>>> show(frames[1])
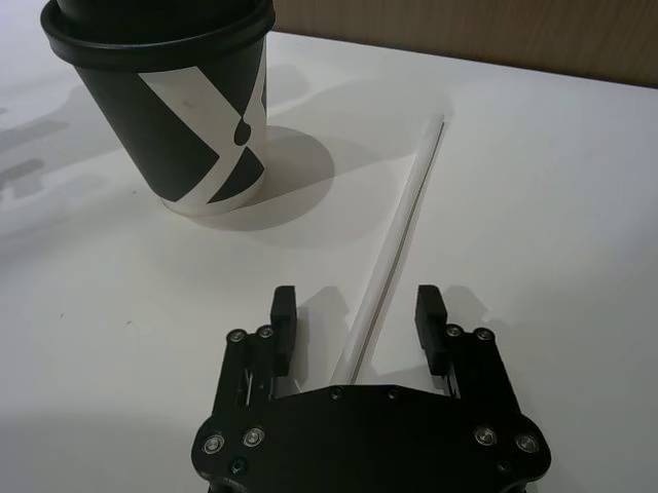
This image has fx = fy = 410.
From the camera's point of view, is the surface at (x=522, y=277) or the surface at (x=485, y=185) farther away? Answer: I'd go with the surface at (x=485, y=185).
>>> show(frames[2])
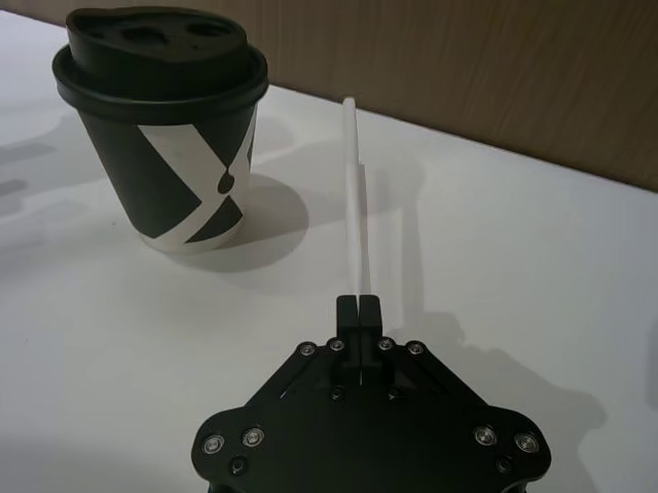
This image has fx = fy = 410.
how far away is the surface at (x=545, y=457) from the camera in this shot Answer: The depth is 99 mm.
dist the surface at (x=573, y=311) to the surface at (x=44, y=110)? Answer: Close to 404 mm.
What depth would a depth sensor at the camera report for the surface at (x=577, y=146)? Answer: Maybe 331 mm.
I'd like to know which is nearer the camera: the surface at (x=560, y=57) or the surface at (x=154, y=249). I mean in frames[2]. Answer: The surface at (x=154, y=249).
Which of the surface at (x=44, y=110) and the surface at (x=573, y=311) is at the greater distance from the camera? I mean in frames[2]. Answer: The farther one is the surface at (x=44, y=110).
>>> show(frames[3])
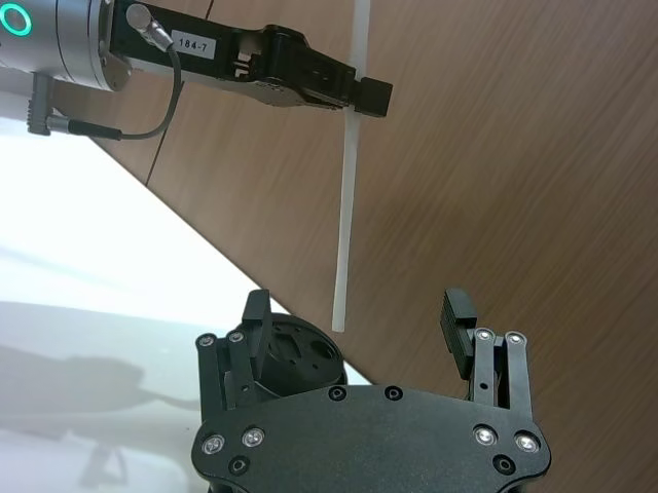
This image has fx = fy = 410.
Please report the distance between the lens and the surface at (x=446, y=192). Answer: The surface at (x=446, y=192) sits about 428 mm away.
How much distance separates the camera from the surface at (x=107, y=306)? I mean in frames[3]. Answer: About 388 mm.
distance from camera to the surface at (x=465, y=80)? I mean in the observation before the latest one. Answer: It's roughly 331 mm from the lens.
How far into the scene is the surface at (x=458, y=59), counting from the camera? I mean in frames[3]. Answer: Its depth is about 419 mm.
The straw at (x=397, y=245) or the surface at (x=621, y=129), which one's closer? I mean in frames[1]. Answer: Should be the straw at (x=397, y=245).
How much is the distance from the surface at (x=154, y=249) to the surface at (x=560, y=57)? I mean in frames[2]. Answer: Roughly 313 mm in a straight line.
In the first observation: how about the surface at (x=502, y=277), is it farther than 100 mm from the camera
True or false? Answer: true
